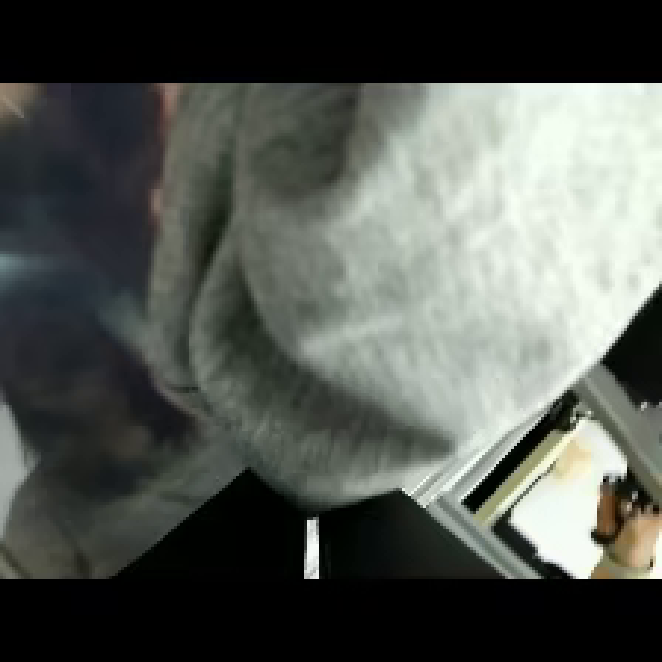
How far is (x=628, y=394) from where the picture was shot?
713 millimetres

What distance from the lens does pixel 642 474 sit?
1.710 feet

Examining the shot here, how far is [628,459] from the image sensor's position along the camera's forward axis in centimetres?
52.9

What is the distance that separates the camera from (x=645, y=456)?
1.720 feet

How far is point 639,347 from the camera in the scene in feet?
2.226

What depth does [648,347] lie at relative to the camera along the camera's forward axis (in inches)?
26.42
